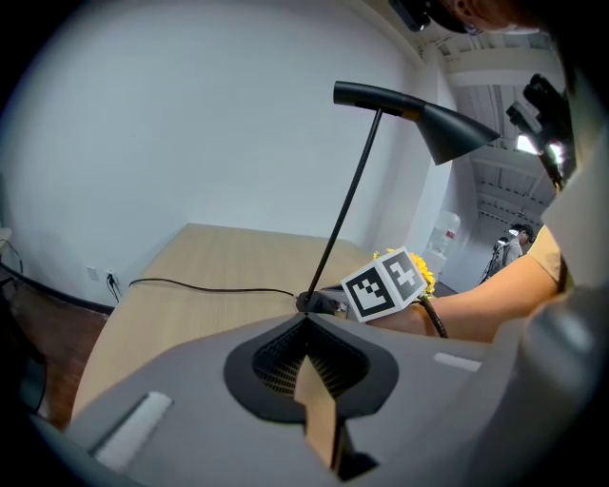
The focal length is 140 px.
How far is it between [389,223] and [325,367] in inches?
45.35

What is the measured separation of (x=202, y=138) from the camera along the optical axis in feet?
1.43

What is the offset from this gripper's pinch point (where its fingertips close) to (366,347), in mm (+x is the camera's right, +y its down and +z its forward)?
(22, -1, -52)

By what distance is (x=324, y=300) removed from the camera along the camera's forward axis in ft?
0.97

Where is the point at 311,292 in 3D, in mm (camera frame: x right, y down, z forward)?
(15, 108, 293)

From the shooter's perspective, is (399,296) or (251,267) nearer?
(399,296)

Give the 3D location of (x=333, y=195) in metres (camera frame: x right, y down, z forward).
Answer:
(0.164, -0.262, 0.789)

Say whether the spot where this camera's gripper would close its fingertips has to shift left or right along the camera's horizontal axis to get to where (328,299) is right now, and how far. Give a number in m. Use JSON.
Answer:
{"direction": "right", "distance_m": 0.043}

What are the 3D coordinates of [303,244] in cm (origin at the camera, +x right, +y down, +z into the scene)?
(-0.8, 1.6, 66.9)

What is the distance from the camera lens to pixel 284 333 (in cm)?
7.7

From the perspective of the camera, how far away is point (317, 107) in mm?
556

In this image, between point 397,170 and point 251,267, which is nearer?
point 251,267

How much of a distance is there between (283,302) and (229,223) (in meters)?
0.50

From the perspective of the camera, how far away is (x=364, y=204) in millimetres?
925

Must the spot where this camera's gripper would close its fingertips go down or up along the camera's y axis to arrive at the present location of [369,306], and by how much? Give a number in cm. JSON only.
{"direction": "down", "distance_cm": 3.2}

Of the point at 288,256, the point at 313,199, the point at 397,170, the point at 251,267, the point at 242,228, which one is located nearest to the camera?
the point at 251,267

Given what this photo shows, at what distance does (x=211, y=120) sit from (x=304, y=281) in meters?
0.71

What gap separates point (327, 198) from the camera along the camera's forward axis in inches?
30.79

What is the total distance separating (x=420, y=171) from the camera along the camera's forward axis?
796mm

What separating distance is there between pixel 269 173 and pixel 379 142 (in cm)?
75.2

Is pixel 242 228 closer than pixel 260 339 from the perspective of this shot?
No

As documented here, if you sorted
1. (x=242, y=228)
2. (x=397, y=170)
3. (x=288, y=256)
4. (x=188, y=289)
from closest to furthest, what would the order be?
(x=188, y=289) < (x=288, y=256) < (x=242, y=228) < (x=397, y=170)

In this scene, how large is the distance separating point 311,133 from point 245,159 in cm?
33.8

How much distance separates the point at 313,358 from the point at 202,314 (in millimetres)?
226

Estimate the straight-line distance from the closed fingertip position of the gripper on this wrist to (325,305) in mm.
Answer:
201

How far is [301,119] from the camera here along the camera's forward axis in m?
0.56

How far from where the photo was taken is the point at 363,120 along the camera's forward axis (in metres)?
0.67
